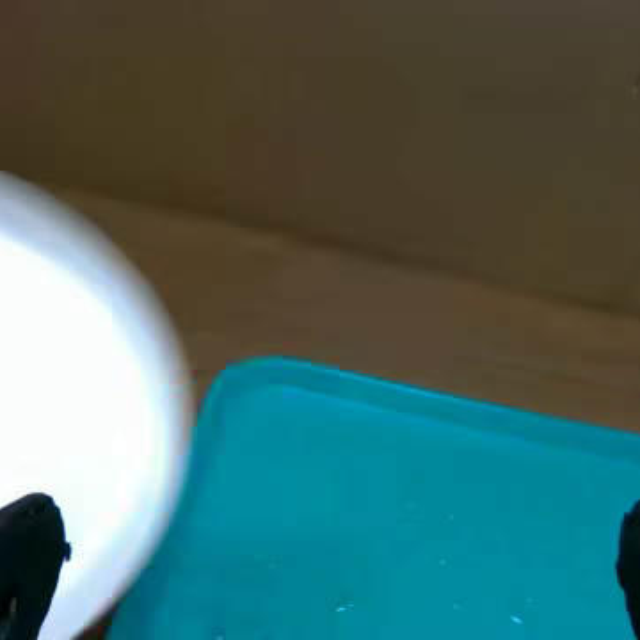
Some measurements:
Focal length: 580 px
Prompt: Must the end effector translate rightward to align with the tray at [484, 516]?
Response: yes

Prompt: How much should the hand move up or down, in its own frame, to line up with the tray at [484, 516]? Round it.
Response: down 0.17 meters

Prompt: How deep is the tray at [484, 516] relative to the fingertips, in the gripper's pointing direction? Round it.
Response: 0.18 meters

